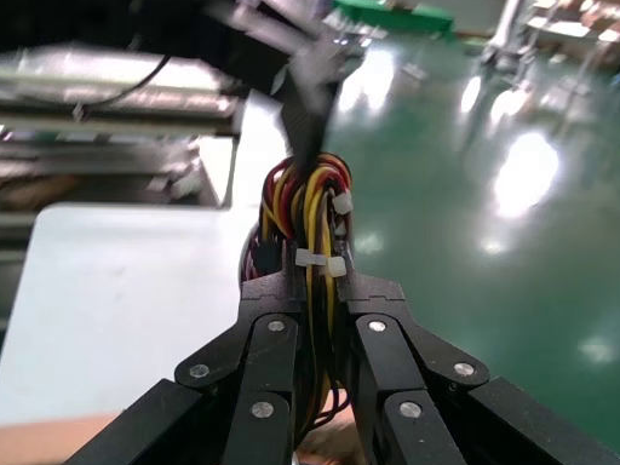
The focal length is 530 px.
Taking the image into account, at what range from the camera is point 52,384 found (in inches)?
27.33

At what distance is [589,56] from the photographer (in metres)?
5.788

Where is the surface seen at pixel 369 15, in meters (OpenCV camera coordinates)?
(0.527, -1.943, 4.836)

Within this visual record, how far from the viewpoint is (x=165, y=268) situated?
95.9 cm

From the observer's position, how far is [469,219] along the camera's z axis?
2.929m

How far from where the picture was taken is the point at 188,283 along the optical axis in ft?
3.063

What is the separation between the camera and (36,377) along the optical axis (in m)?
0.699

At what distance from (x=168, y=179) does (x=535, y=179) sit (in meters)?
2.589

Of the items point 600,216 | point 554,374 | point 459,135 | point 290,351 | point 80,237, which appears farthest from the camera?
point 459,135

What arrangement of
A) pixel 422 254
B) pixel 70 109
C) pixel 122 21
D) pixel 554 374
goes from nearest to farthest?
1. pixel 122 21
2. pixel 70 109
3. pixel 554 374
4. pixel 422 254

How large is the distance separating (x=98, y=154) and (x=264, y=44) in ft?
6.192

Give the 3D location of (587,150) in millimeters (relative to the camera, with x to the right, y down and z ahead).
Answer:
(2124, -623, 4183)

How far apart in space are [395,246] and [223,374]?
250.7 centimetres

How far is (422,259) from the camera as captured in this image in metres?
2.518

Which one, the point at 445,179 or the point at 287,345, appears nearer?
the point at 287,345

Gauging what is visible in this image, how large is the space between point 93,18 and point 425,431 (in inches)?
6.83

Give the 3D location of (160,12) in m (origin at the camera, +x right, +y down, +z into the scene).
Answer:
(-0.053, -0.078, 0.187)

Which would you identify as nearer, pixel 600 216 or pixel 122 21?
pixel 122 21

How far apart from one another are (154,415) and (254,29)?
0.474 ft

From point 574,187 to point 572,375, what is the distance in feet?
6.196

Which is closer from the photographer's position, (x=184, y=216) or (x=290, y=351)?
(x=290, y=351)

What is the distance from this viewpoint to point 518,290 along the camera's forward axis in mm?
2460

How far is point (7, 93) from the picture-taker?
1223 millimetres
